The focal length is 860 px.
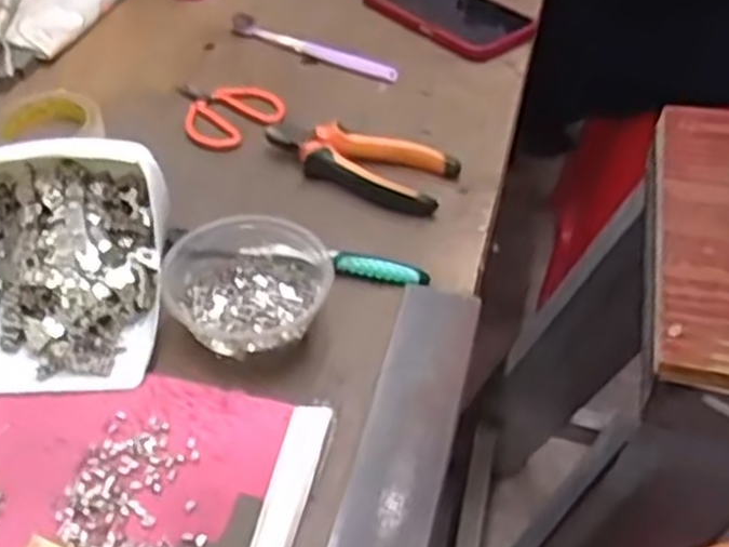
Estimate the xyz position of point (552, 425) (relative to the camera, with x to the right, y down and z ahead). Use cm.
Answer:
(23.3, 19.6, 119.3)

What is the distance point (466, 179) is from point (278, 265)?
17.6 cm

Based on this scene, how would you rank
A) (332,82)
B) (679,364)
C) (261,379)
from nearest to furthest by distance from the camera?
(261,379) < (679,364) < (332,82)

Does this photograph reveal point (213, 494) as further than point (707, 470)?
No

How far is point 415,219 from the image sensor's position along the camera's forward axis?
651 millimetres

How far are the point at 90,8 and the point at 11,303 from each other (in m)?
0.446

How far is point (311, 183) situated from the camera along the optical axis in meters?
0.681

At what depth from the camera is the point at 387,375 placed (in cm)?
53.3

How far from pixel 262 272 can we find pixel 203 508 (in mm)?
176

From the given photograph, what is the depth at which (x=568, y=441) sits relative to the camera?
4.004 feet

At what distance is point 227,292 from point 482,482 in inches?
26.50

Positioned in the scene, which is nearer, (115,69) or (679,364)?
(679,364)

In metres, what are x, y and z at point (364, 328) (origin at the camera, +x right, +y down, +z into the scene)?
(-0.003, 0.036, 0.580)

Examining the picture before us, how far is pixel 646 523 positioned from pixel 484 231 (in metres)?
0.253

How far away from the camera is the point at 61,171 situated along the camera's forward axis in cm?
57.7

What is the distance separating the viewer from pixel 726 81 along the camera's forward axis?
3.956ft

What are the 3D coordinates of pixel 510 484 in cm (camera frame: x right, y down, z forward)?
(19.5, 29.7, 128.9)

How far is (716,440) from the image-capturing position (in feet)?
2.151

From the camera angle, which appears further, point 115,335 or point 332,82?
point 332,82

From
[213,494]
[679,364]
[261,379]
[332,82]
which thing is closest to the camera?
[213,494]

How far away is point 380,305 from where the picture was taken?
59.7cm

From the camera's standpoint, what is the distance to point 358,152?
68.6cm
